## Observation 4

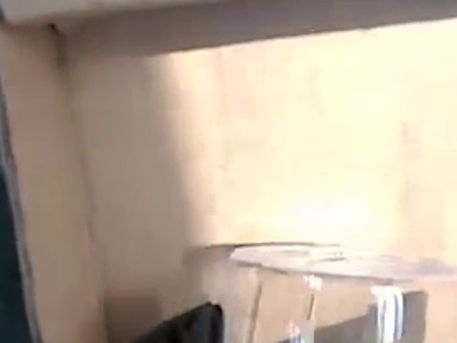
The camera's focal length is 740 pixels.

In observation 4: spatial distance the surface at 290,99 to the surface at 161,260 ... 1.5 in.
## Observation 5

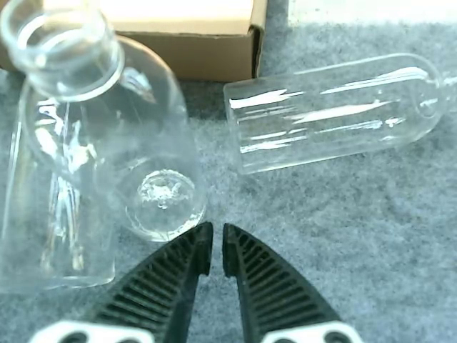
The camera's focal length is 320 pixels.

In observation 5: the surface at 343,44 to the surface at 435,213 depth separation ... 1.3 in.
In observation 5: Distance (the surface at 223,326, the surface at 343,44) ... 6.3 in.
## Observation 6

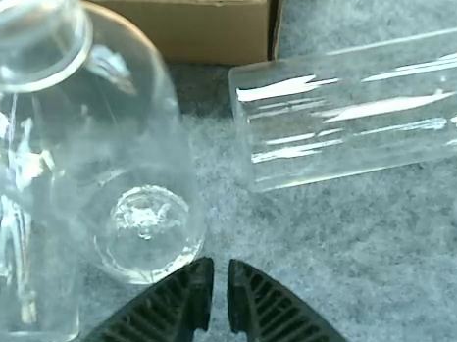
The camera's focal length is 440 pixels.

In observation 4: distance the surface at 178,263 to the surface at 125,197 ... 0.6 in.
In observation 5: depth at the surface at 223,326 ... 5.6 in.
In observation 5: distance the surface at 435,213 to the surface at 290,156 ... 2.8 in.
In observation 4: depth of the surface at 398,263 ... 5.7 in.
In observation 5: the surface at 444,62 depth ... 7.0 in.
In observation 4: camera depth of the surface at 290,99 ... 5.2 in.
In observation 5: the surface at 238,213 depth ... 6.2 in.
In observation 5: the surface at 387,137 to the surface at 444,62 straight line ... 2.3 in.
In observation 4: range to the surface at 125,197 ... 5.4 in.
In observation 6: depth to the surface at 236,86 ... 7.1 in.
